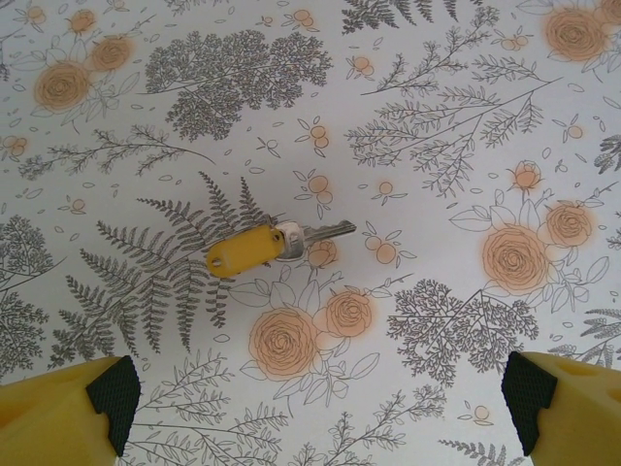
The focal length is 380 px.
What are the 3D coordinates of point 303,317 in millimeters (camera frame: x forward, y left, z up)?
(222, 6, -50)

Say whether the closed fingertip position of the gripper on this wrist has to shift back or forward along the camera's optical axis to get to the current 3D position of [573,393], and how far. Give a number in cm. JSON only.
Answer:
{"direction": "back", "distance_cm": 2.3}

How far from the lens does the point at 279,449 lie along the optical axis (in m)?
0.205

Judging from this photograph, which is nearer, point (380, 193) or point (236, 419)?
point (236, 419)

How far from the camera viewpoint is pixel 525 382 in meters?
0.086

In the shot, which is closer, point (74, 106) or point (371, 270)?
point (371, 270)

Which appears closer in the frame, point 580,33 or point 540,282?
point 540,282

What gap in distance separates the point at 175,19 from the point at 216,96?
76 mm

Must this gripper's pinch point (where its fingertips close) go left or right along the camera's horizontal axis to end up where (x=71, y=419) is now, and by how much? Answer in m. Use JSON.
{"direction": "left", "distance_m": 0.048}

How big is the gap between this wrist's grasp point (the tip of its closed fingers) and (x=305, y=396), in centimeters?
13.1

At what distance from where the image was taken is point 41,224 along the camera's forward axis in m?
0.242

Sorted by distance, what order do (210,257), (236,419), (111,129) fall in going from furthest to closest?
(111,129) → (210,257) → (236,419)

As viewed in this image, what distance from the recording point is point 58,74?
27.0 cm

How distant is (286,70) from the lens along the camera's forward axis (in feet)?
0.870

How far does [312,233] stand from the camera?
0.771 ft

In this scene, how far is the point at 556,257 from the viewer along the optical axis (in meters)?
0.227

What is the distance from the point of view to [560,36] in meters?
0.266

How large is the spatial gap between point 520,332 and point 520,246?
0.169ft

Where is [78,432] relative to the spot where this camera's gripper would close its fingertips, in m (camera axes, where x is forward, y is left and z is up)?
(-0.021, 0.048, -0.004)

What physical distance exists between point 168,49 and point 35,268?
17.4 centimetres

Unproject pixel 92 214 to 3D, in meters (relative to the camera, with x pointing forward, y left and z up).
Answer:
(0.243, 0.143, 0.013)

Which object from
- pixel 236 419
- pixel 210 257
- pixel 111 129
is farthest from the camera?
pixel 111 129

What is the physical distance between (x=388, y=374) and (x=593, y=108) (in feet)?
0.728

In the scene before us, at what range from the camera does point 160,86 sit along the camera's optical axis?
0.869 feet

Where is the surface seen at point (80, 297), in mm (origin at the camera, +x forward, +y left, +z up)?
(229, 143, -39)

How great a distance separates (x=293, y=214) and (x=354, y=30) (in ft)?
0.476

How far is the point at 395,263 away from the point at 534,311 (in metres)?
0.085
